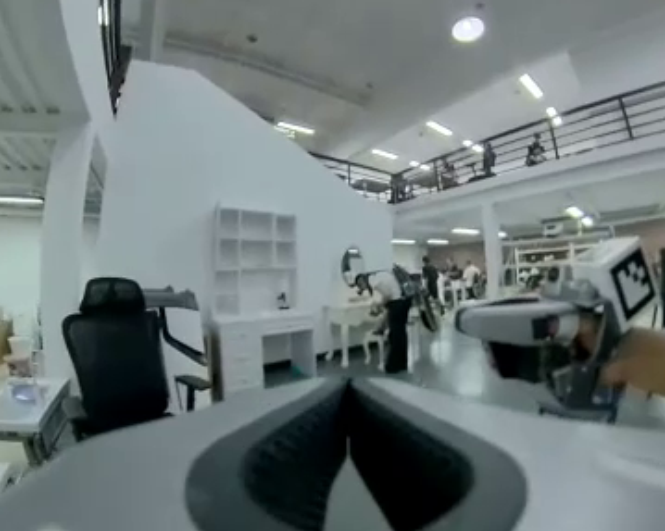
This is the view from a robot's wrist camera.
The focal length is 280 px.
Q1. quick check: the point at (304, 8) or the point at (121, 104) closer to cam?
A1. point at (121, 104)

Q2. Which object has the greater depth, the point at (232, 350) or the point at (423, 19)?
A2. point at (423, 19)

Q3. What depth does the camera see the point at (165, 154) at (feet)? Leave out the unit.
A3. 8.7

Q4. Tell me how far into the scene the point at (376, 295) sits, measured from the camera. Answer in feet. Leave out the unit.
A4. 10.1

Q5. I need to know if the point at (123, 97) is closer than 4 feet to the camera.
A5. No

